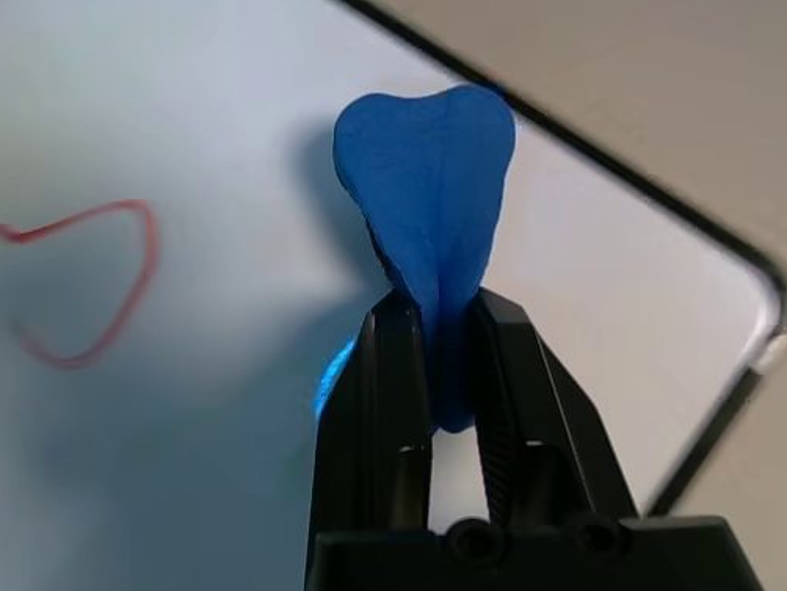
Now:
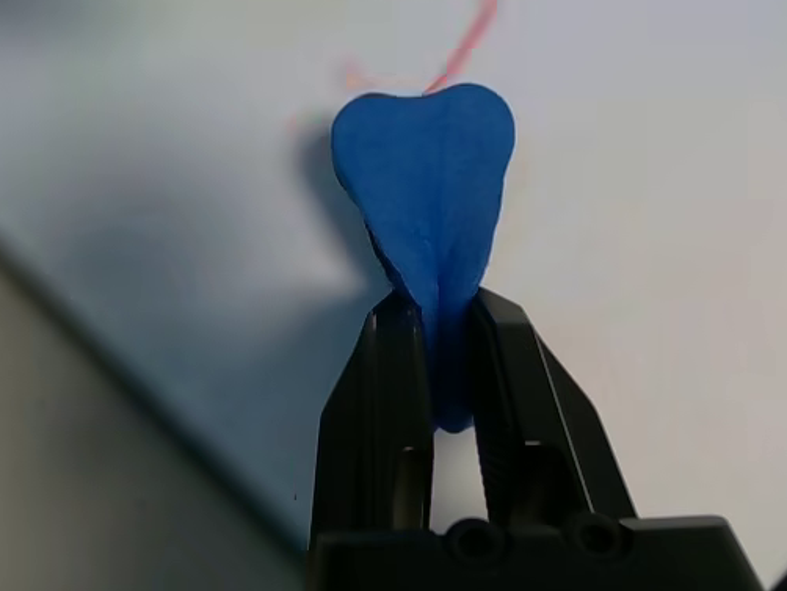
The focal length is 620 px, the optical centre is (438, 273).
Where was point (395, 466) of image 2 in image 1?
on the gripper
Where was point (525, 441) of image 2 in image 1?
on the gripper
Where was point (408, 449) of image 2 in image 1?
on the gripper
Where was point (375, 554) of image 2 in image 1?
on the gripper
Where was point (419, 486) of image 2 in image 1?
on the gripper
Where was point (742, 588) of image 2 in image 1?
on the gripper
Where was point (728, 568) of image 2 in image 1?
on the gripper
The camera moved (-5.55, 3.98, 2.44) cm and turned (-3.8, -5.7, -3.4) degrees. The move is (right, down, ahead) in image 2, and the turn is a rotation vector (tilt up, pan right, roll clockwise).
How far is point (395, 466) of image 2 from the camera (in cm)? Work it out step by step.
In image 1: it moves with the camera, so can't triangulate
Depth by eye ≈ 8.0 cm
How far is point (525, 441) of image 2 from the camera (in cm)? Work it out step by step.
In image 1: it moves with the camera, so can't triangulate
Depth by eye ≈ 8.7 cm
